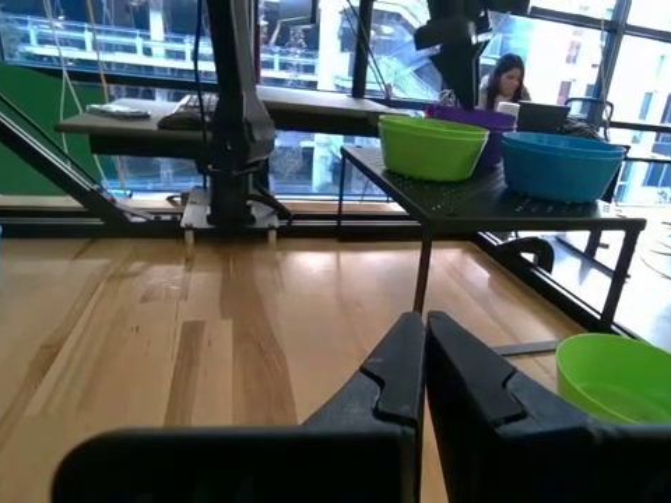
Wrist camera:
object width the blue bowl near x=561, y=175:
5.0cm
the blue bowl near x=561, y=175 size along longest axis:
10.1cm
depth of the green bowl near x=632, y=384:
38.3cm
